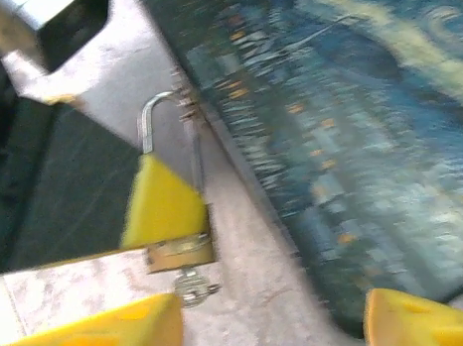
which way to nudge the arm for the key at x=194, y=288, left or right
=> Left
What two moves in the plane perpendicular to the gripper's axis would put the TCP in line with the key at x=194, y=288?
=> Left by 0.033 m; down by 0.043 m
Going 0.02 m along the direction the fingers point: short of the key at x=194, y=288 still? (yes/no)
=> Yes
